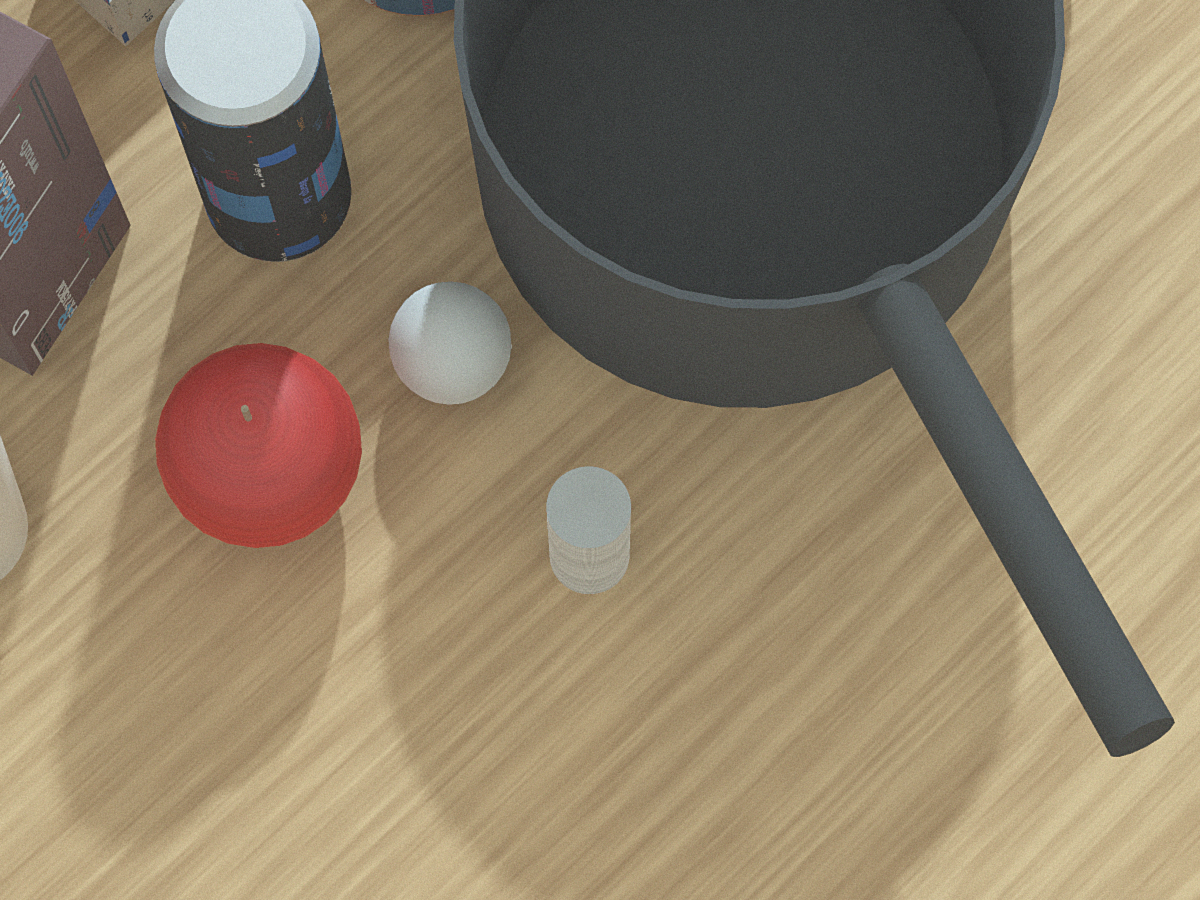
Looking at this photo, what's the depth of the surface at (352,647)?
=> 103 centimetres
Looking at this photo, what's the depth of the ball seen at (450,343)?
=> 101 centimetres
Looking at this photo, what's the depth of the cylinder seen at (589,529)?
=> 97 centimetres
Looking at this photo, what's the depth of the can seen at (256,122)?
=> 94 centimetres
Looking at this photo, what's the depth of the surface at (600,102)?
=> 108 centimetres
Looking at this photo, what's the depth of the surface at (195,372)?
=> 100 centimetres
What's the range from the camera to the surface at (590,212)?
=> 107 centimetres
